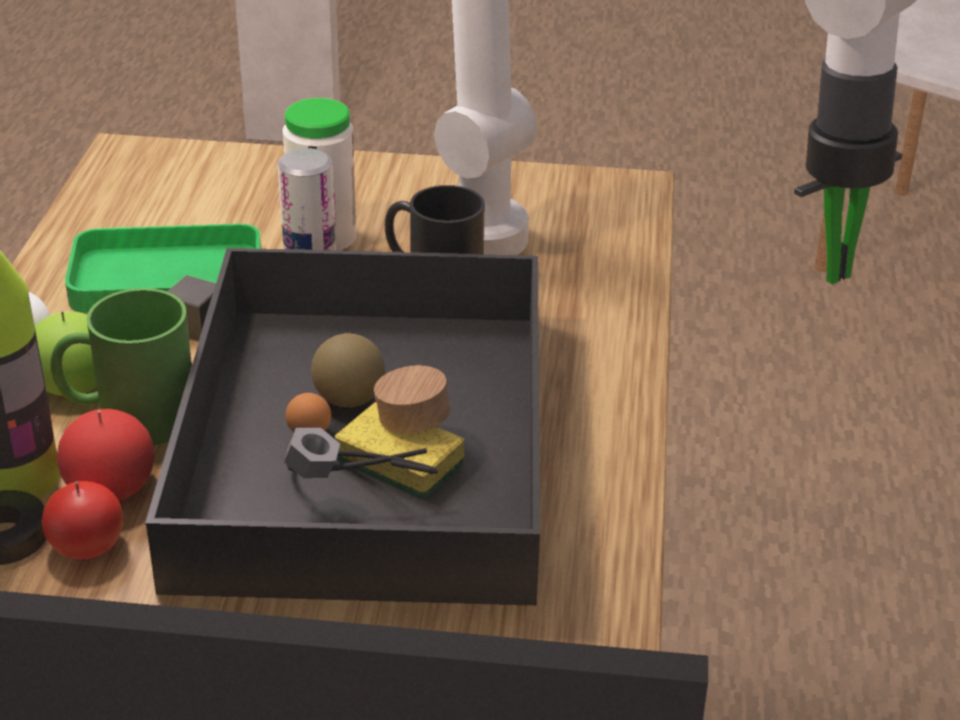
The distance from the camera to the can at [307, 200] is 1.57 m.
Of the sponge at [393, 443] and the point at [349, 131], the camera is farther from the point at [349, 131].
In this image, the depth of the point at [215, 538] is roughly 1.23 m.
